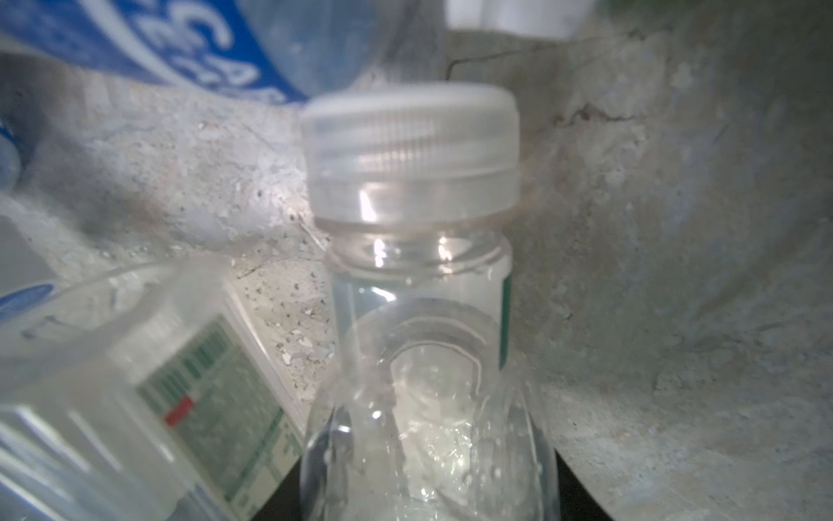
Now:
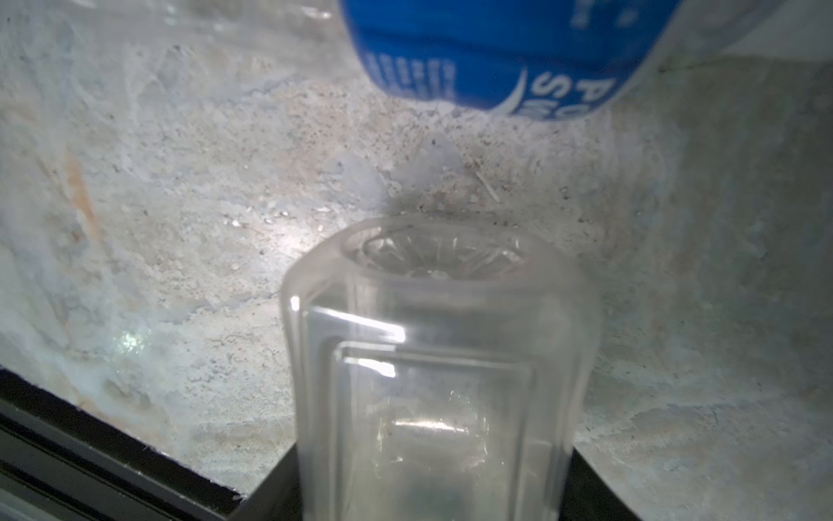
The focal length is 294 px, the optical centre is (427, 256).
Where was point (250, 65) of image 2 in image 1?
[85, 114]
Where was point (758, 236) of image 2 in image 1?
[563, 298]
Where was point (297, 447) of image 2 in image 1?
moved
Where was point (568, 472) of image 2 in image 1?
on the gripper
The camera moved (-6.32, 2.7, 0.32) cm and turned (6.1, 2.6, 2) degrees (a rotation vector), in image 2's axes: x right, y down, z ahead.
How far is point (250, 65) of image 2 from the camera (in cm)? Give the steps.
In image 1: (85, 114)
Lens distortion: small, but non-square pixels can throw off triangulation
Estimated depth ≈ 9.3 cm
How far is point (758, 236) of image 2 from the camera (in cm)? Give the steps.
In image 1: (563, 298)
Lens distortion: small
With the camera's turn undone = (563, 298) rotated by (-6.1, -2.6, -2) degrees = (552, 325)
Parallax in x = 552 − 758 = -206 px
Pixels from centre = 552 − 427 = 125 px
Depth = (focal length × move right − pixels from centre × move ahead) ÷ parallax = (294 × (-6.32) − 125 × 0.32) ÷ (-206) = (-1858.08 − 40) ÷ (-206) = -1898.08 ÷ (-206) = 9.2 cm
